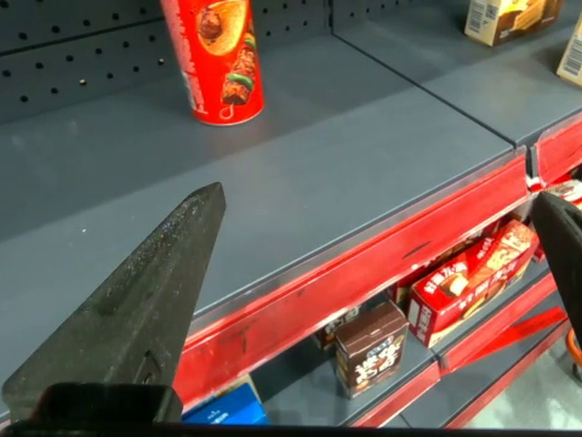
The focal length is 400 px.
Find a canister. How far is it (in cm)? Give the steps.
Location: (212, 61)
Edge pixels: (179, 65), (257, 54)
Size in pixels = sqrt((257 - 179)**2 + (65 - 54)**2) = 79 px
True size ~ 6.1 cm
Distance from the camera = focal length * true size / size in pixels = 400 * 6.1 / 79 = 30.9 cm
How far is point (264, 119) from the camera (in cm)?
35.8
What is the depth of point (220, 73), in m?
0.314
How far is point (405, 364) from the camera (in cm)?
63.2
